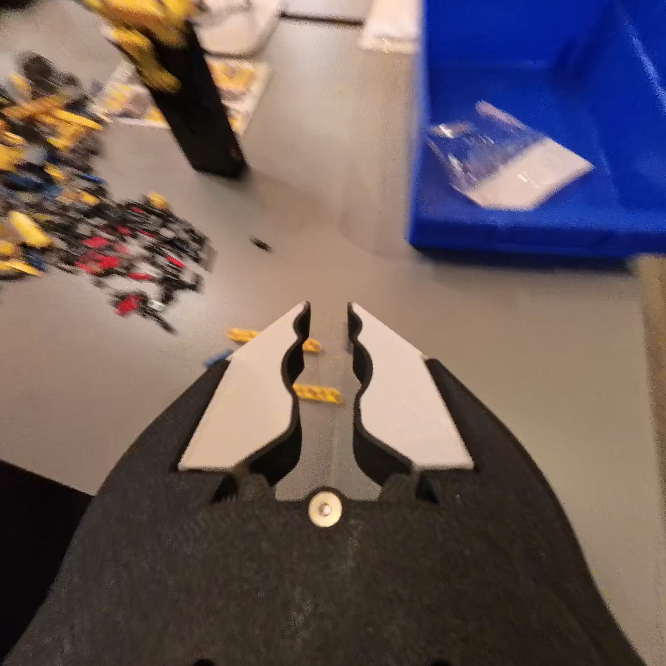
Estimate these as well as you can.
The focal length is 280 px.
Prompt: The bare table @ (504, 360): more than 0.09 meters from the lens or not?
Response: yes

